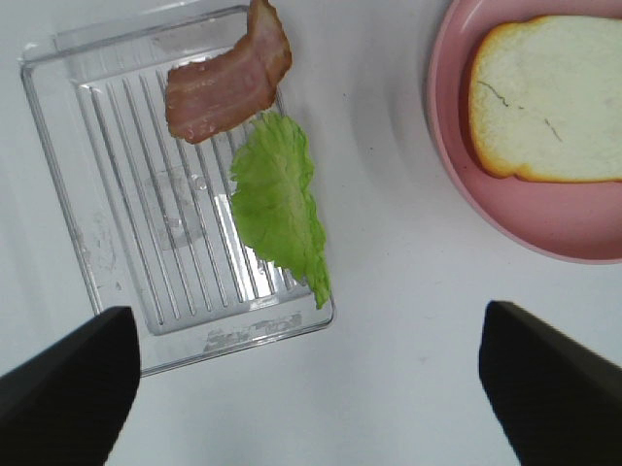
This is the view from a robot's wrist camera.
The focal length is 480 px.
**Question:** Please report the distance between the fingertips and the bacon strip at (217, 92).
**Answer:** Approx. 22.1 centimeters.

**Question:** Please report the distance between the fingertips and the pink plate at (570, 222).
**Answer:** Approx. 26.3 centimeters.

